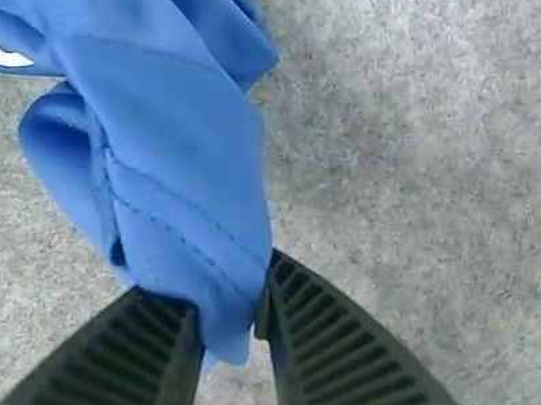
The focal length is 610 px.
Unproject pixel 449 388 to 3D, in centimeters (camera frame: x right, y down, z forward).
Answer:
(8.4, 8.7, 29.4)

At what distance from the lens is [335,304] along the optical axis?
0.371 ft

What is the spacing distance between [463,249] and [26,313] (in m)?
0.186

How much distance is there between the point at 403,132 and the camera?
256 millimetres

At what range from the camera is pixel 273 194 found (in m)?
0.253

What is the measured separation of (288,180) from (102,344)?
0.160 m

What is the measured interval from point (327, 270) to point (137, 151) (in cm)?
16.1

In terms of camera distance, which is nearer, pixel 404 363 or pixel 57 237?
pixel 404 363

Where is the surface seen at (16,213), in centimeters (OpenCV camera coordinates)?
(-9.6, 0.4, 23.6)

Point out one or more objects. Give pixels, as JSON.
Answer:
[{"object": "blue shirt", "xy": [166, 103]}]

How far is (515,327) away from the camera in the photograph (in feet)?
0.957

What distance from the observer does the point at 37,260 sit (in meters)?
0.243

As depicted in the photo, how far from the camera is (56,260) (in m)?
0.244

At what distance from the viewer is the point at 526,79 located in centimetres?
25.9

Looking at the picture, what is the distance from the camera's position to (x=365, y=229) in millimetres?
265

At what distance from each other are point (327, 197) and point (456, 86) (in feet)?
0.237

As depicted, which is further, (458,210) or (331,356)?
(458,210)
